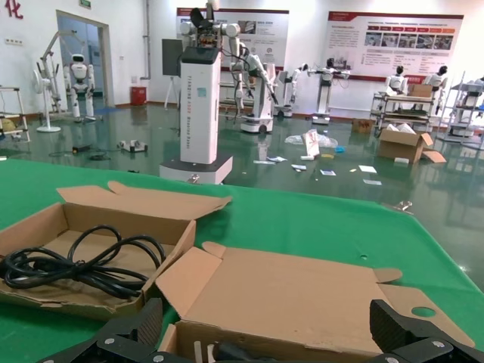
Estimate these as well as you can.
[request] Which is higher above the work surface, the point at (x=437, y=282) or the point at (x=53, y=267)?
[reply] It's the point at (x=53, y=267).
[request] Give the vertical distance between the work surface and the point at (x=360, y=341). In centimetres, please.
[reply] Its height is 4.0 centimeters.
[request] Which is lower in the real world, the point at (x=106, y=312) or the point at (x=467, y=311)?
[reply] It's the point at (x=467, y=311).
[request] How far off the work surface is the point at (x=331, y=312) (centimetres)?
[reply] It's 3.1 centimeters up.
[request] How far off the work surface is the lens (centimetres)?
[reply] It's 28.2 centimeters up.
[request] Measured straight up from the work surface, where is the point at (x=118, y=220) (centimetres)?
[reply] It's 3.3 centimeters up.
